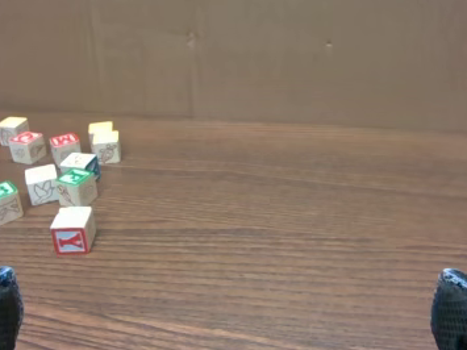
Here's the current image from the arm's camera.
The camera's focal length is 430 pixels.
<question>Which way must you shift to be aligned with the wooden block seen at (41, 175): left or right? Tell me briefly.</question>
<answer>Relative to the end effector, the wooden block seen at (41, 175) falls on the left.</answer>
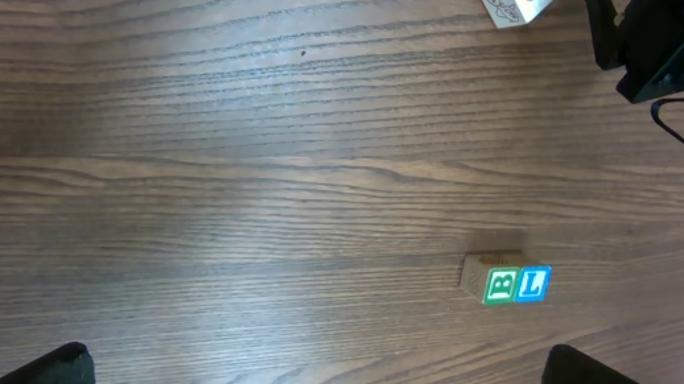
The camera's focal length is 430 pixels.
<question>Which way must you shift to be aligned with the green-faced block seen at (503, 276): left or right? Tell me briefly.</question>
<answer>Relative to the end effector, the green-faced block seen at (503, 276) falls on the right.</answer>
